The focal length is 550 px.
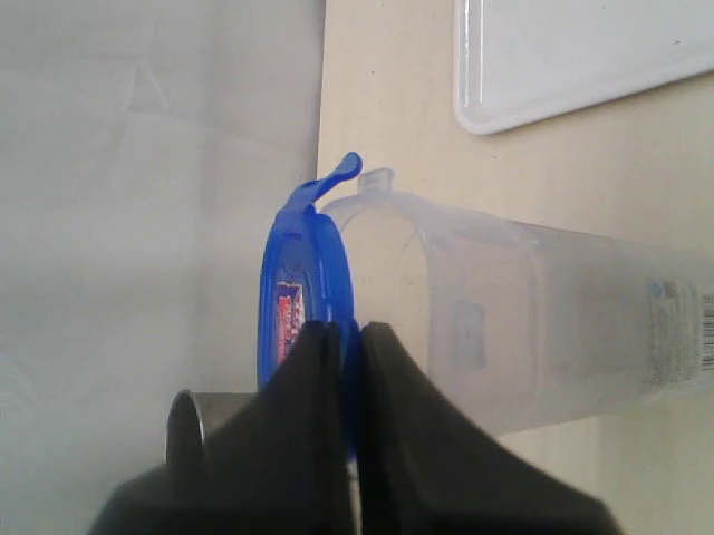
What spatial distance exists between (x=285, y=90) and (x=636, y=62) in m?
0.342

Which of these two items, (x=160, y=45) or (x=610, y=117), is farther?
(x=160, y=45)

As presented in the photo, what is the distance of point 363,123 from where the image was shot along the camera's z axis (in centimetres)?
48.2

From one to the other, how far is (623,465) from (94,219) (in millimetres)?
403

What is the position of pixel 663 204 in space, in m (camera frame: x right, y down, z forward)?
(0.140, -0.017, 0.251)

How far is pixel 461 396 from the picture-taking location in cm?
13.6

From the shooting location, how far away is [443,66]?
39.3 centimetres

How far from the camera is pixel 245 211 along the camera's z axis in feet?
1.675

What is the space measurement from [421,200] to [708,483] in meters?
0.237

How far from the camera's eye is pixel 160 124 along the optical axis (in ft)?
1.558

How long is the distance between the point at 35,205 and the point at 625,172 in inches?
16.11

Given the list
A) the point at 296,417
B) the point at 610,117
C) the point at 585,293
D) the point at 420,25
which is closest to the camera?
the point at 296,417

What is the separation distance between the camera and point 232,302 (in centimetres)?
50.0

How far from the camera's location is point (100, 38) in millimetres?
455

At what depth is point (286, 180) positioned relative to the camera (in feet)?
1.747

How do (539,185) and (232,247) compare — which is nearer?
(539,185)

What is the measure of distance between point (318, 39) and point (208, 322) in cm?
29.8

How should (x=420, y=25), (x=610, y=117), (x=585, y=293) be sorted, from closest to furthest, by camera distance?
(x=585, y=293)
(x=610, y=117)
(x=420, y=25)

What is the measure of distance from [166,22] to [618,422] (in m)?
0.455

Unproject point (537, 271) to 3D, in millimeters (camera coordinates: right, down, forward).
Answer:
(53, 8, 159)

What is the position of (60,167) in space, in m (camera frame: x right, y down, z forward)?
(-0.232, -0.059, 0.437)

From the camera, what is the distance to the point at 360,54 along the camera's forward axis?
0.492 m

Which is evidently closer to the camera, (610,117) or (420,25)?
(610,117)
